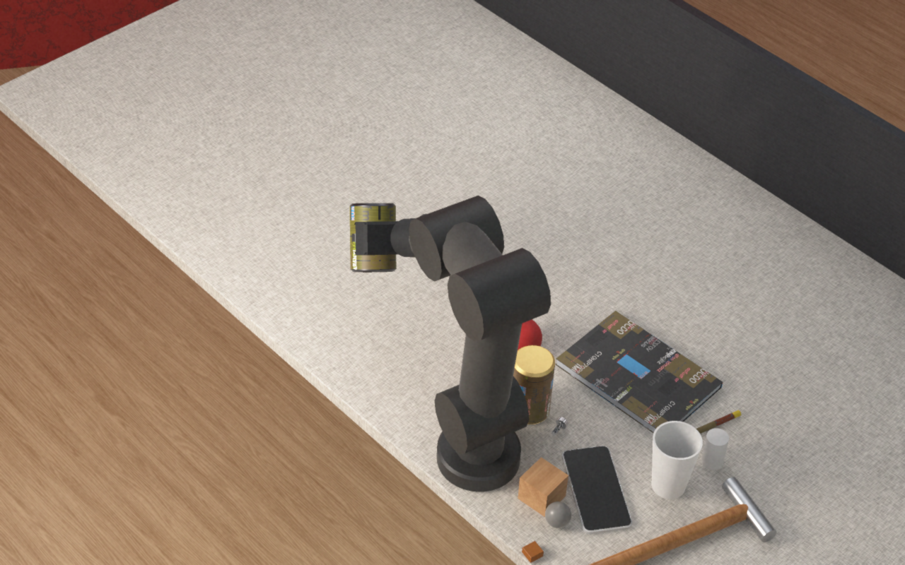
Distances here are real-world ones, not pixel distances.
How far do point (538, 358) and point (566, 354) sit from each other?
0.161 m

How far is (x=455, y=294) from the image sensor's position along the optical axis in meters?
2.243

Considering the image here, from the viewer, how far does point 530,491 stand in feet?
8.059

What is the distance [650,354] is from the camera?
2.690 m

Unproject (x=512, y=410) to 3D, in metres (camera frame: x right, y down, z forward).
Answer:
(0.089, 0.191, 2.424)

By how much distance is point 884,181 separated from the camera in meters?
2.774

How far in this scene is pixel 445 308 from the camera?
2.770 metres

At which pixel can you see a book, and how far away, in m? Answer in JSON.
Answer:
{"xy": [638, 373], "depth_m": 2.660}

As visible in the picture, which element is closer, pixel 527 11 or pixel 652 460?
pixel 652 460

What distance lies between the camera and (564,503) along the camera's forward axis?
8.021ft

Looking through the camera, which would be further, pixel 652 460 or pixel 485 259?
pixel 652 460

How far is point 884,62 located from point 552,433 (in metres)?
2.620

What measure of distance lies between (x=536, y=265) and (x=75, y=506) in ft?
5.653

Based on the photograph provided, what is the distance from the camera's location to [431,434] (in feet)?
8.452

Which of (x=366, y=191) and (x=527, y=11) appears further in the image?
(x=527, y=11)

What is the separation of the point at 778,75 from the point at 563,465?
0.815 m

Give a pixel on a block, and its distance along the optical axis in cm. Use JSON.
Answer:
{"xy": [532, 551], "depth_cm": 240.8}

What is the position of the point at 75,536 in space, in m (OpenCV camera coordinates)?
(-0.813, 0.548, 3.517)

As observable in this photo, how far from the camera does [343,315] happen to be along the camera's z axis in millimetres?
2752
